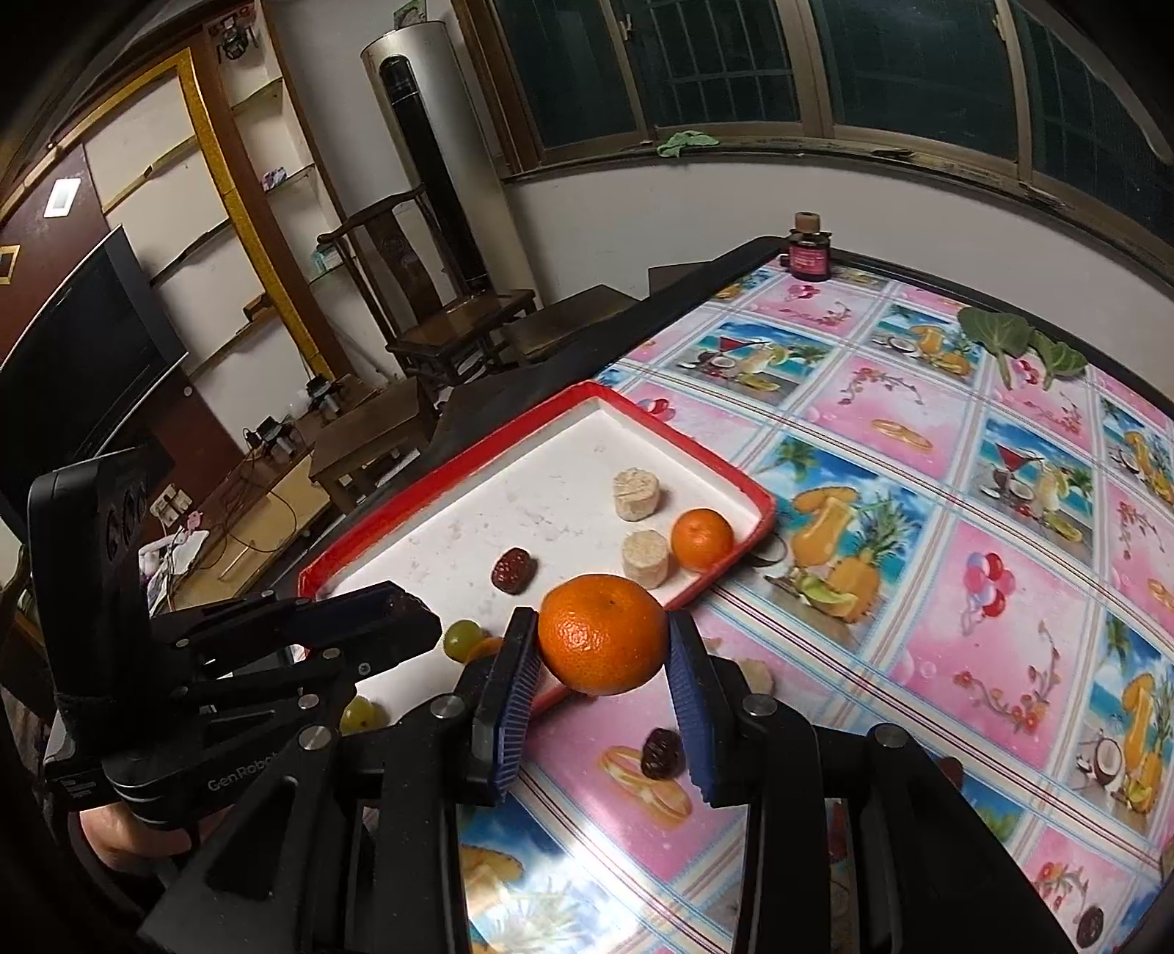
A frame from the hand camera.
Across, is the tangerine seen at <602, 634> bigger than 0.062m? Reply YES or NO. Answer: NO.
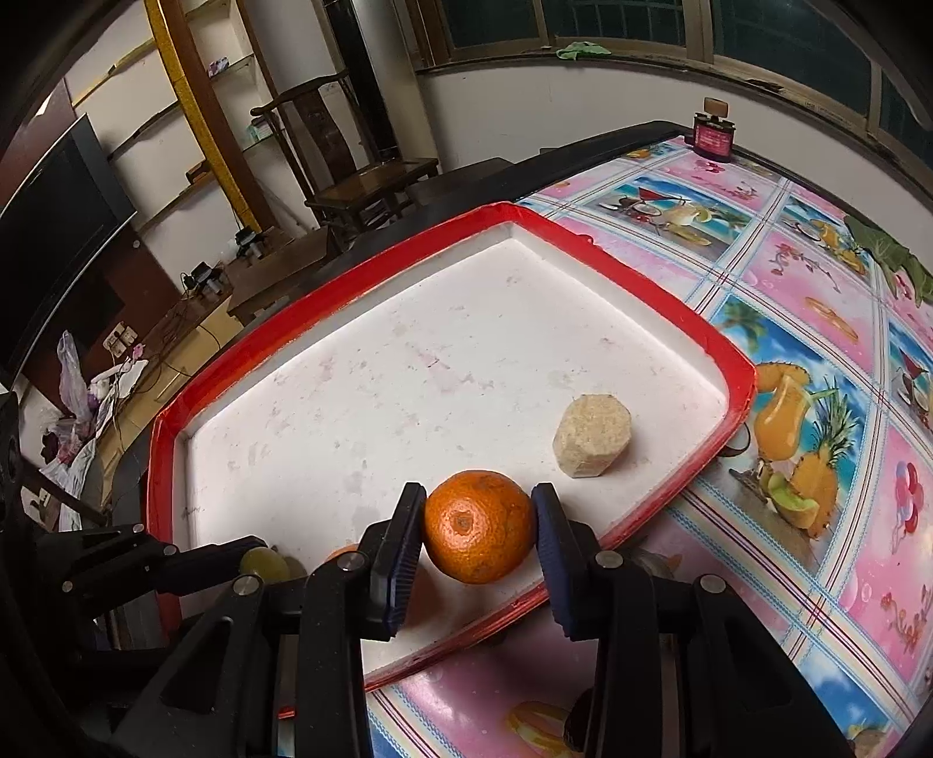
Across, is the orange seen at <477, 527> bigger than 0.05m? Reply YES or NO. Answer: NO.
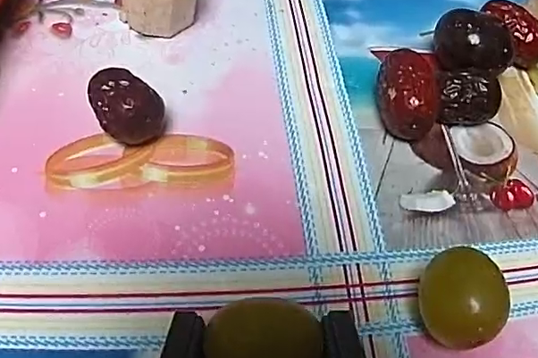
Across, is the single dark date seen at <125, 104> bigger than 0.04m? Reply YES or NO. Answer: NO.
